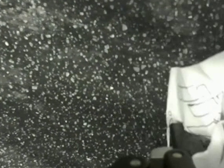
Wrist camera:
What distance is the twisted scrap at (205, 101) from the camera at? The camera is separated from the twisted scrap at (205, 101) by 151mm.
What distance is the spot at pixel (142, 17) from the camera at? The camera is separated from the spot at pixel (142, 17) by 163mm.
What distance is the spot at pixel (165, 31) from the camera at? The camera is separated from the spot at pixel (165, 31) by 161mm.
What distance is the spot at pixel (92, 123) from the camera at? The camera is separated from the spot at pixel (92, 123) by 214mm.
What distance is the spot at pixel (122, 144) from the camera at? The camera is separated from the spot at pixel (122, 144) by 211mm.
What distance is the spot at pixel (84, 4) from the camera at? The camera is separated from the spot at pixel (84, 4) by 175mm.
